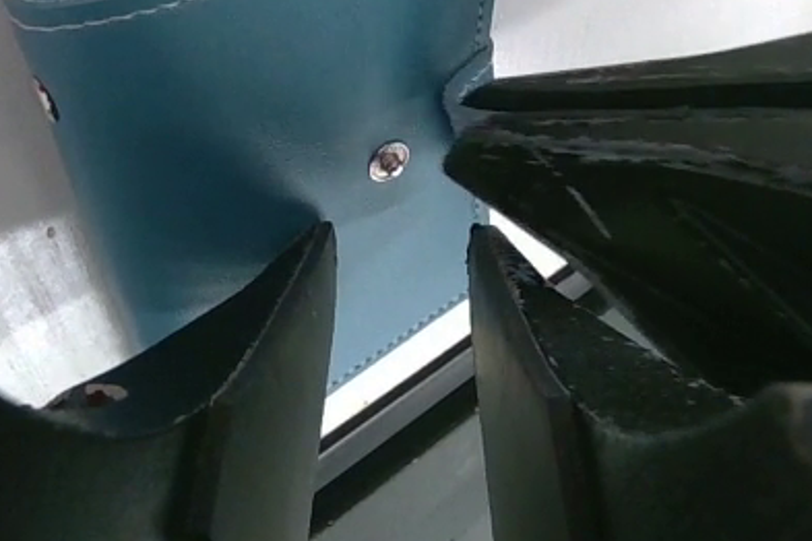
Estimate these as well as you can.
What is the fingertip distance to the metal snap stud at (389, 162)? Measure in millimeters.
Answer:
16 millimetres.
